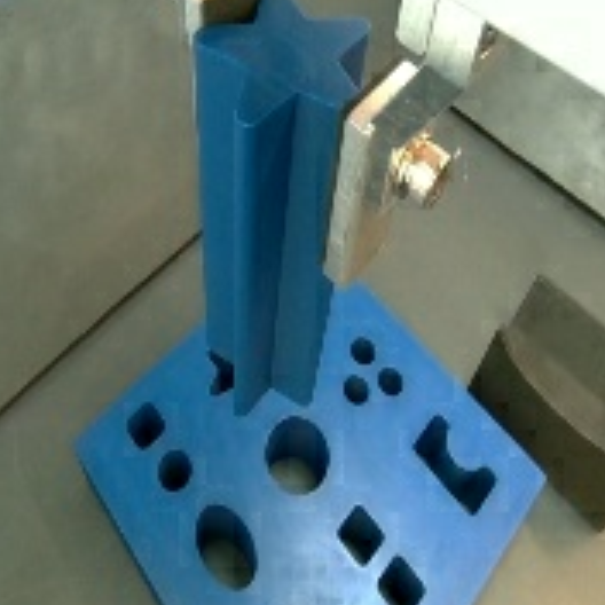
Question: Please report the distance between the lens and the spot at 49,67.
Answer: ~40.8 cm

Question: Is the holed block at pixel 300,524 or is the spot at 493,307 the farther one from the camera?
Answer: the spot at 493,307

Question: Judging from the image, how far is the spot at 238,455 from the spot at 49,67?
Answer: ~27.3 cm

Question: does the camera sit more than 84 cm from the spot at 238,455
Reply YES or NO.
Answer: NO

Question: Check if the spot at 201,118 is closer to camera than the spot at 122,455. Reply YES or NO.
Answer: YES

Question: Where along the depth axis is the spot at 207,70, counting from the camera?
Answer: ~12.4 cm

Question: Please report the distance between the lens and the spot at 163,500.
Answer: ~34.2 cm

